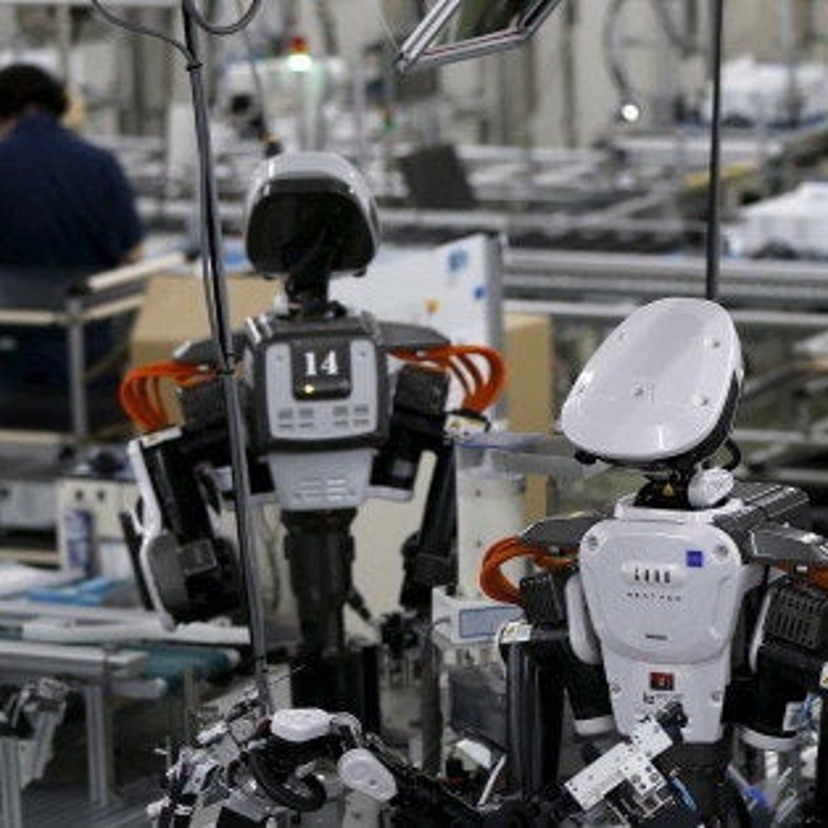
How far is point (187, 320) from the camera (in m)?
12.928
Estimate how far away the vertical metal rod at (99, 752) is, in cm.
1080.2
